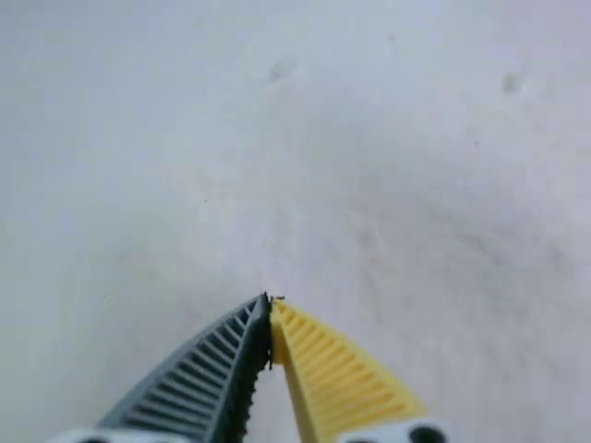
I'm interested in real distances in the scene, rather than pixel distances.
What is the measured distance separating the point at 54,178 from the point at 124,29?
143 millimetres

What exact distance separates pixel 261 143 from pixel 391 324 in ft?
0.409

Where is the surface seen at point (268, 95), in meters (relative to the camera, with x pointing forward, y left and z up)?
(0.260, 0.018, 0.080)

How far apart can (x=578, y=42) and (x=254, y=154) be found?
0.665ft

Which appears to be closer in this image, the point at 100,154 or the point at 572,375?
the point at 572,375

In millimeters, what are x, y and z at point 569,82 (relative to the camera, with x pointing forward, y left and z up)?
(231, -151, 78)

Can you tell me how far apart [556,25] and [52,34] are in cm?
36.3

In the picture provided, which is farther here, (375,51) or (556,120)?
(375,51)

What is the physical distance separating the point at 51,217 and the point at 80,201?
0.69 inches

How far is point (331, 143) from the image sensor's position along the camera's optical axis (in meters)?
0.233

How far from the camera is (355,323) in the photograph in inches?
7.03

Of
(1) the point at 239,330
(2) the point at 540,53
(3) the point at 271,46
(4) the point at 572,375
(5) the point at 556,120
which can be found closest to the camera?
(1) the point at 239,330

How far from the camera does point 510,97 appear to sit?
231 millimetres

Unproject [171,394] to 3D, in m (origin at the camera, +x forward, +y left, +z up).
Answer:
(0.088, 0.026, -0.036)

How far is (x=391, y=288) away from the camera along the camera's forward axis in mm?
185

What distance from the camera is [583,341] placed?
0.162m

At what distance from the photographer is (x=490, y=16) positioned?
26.9cm

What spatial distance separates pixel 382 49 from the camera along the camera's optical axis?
26.7cm

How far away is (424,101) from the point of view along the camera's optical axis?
239 mm

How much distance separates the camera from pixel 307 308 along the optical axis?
18.5cm

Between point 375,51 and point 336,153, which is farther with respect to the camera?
point 375,51

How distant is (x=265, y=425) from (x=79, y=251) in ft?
0.432

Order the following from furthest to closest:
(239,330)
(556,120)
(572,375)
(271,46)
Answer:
(271,46), (556,120), (572,375), (239,330)
